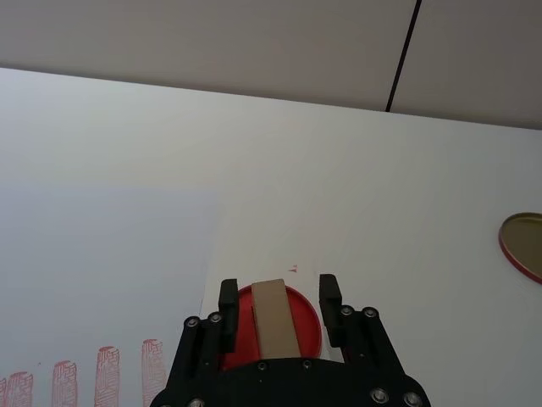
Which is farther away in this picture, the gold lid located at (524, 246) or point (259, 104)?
Point (259, 104).
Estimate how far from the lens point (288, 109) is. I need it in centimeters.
39.1 centimeters.
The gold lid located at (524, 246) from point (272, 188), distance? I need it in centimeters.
21.6 centimeters.
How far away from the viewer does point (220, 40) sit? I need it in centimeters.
38.1 centimeters.
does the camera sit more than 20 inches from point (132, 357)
No.
